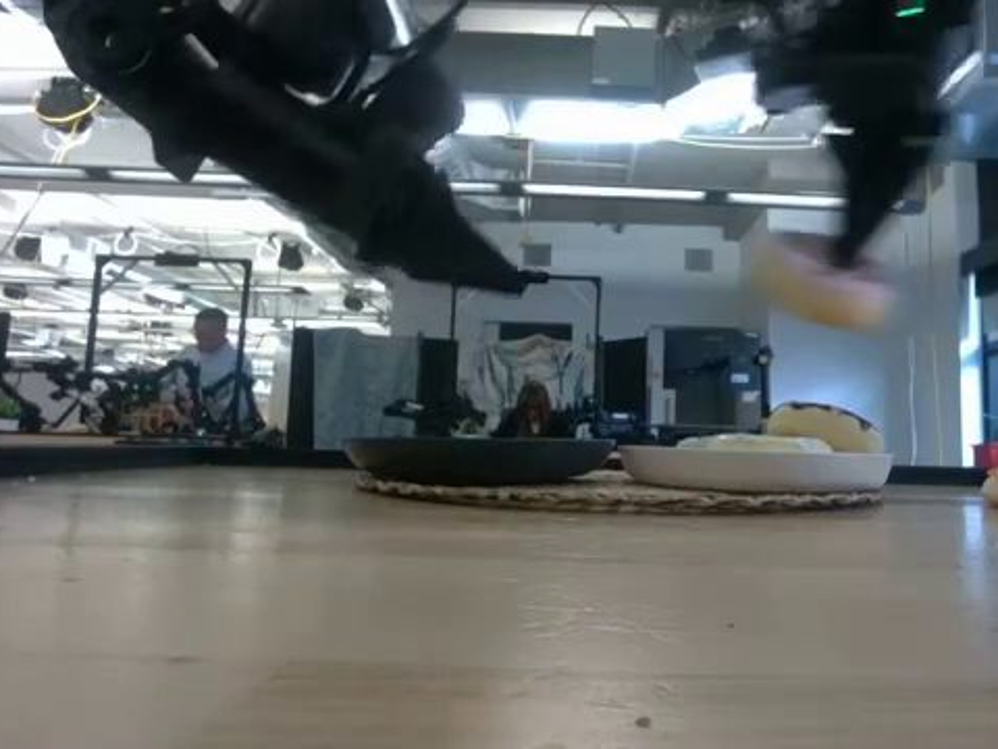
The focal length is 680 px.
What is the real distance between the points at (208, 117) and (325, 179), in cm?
6.8
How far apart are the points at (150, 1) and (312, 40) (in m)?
0.082
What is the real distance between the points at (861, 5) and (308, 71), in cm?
31.3
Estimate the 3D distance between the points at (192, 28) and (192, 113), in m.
0.045
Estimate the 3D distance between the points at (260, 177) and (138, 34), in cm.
9.0
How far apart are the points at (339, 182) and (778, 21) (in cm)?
24.8
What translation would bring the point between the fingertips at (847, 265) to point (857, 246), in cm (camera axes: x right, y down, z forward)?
0.2, -0.9, -1.2
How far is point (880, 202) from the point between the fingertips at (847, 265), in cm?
4.1
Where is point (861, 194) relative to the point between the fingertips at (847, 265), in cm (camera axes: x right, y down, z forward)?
0.0, -3.7, -2.2
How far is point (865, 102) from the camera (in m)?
0.309
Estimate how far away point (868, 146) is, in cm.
36.4
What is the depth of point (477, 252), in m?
0.386
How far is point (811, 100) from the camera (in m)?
0.325
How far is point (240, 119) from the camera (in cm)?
36.8
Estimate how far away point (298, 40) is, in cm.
37.6
